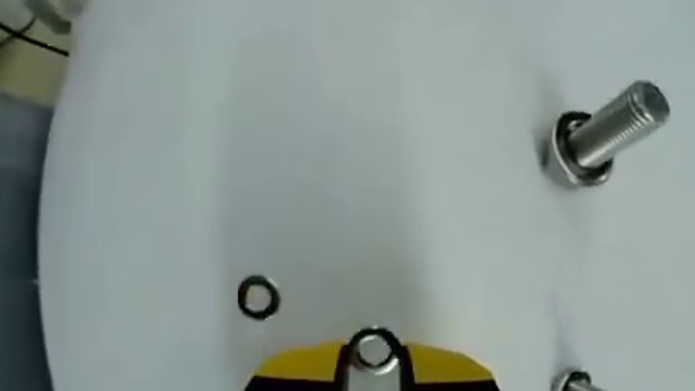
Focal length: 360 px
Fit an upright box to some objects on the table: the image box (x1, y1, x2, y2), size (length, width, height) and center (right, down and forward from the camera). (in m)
- silver metal bolt: [545, 82, 670, 187], [0.033, 0.027, 0.067], [0.098, -0.021, 0.118] m

